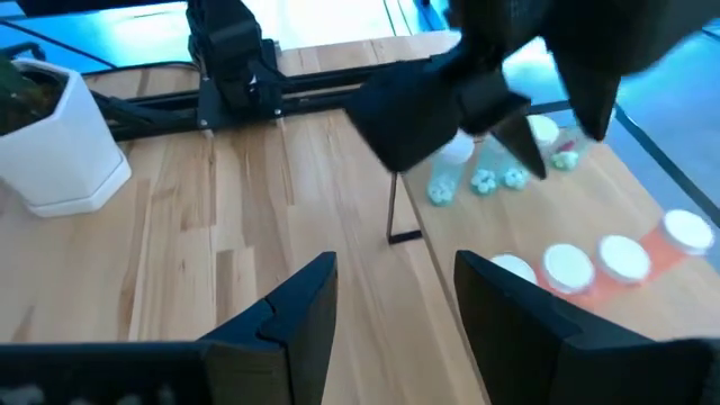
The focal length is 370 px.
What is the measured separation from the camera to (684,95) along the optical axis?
1.962 metres

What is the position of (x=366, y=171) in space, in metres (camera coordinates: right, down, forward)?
(-0.002, -0.044, 0.505)

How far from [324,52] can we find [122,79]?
0.349 meters

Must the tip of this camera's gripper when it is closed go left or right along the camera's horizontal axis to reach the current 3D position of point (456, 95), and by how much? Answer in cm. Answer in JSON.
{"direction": "right", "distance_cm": 2.9}

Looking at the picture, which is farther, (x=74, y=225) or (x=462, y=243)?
(x=74, y=225)

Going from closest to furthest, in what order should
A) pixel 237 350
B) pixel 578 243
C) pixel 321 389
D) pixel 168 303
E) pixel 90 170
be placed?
pixel 237 350, pixel 321 389, pixel 578 243, pixel 168 303, pixel 90 170

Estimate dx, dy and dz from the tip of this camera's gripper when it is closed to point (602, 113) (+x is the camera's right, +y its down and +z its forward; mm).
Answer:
(119, -69, 91)

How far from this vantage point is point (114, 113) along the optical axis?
493mm

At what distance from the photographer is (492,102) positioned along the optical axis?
171mm

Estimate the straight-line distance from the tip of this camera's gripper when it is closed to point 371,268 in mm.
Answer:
316

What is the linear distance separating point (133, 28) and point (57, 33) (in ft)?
0.448

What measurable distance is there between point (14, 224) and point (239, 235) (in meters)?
0.282

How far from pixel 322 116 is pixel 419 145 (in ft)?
1.420

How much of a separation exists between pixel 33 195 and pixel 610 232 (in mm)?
592

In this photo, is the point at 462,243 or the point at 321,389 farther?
the point at 462,243

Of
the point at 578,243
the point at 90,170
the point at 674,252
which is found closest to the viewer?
the point at 674,252

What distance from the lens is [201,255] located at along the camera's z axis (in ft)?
1.399

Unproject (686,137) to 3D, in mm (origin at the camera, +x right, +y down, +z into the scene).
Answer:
(1570, -325, 1774)

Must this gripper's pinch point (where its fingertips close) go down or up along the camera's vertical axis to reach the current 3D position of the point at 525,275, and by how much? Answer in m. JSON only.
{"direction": "down", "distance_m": 0.020}

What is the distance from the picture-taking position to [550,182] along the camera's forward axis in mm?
309

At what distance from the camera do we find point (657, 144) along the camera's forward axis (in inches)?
68.82

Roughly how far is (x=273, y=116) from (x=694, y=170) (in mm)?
1977

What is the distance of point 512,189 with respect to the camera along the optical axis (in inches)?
11.94

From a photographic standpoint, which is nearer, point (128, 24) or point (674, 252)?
point (674, 252)

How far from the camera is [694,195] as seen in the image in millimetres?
1569

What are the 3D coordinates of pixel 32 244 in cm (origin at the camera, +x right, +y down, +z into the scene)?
(-40.2, 4.9, 43.0)

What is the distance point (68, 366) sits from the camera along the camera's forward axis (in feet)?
0.115
